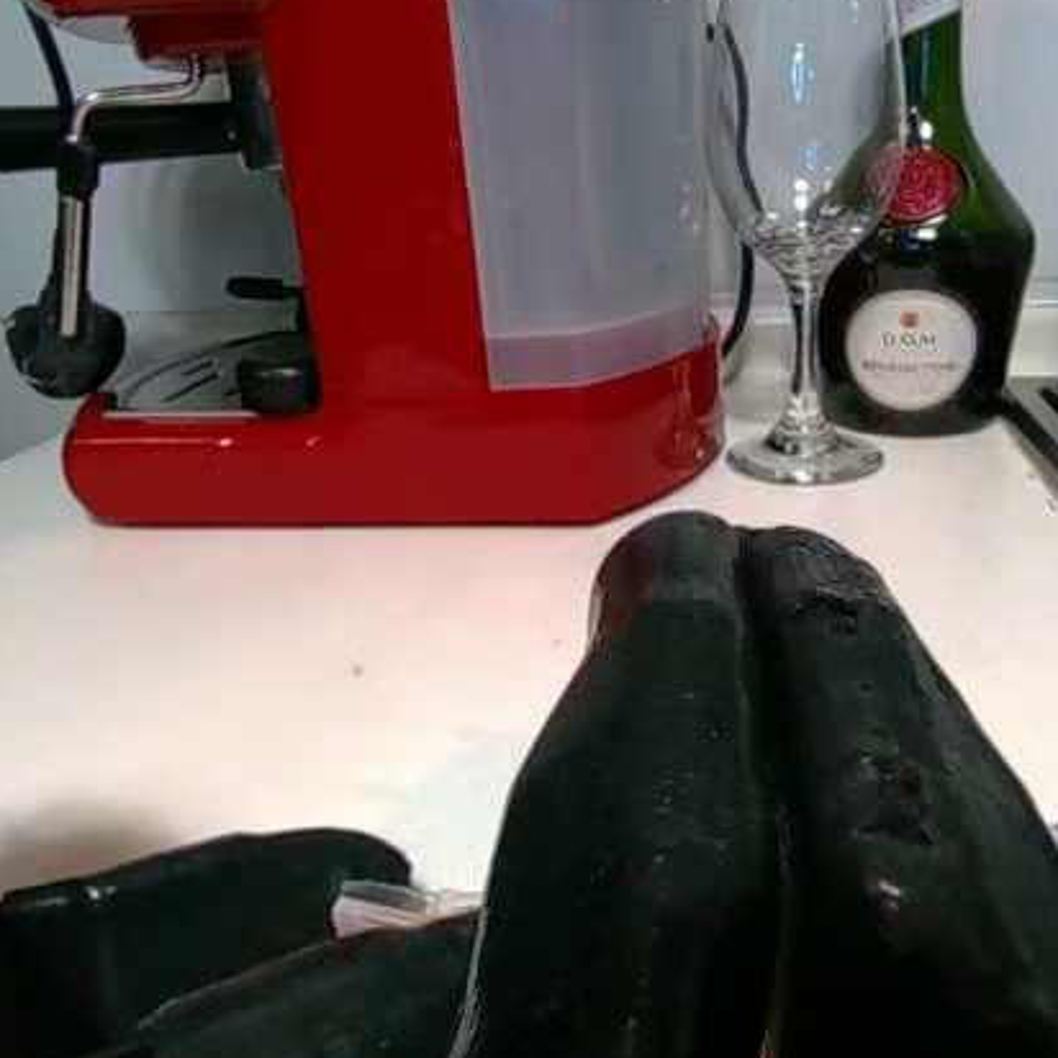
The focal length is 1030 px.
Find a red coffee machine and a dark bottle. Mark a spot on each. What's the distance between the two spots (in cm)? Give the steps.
Red coffee machine: at (460, 39), depth ≈ 32.6 cm
Dark bottle: at (923, 306), depth ≈ 42.2 cm
Gap across the image ≈ 18.7 cm
Depth gap = 42.2 - 32.6 = 9.6 cm
Straight-line distance = sqrt(gap across the image^2 + depth gap^2) = sqrt(18.7^2 + 9.6^2) = 21.0 cm
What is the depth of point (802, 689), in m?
0.068
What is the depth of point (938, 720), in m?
0.066
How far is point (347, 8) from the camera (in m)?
0.327
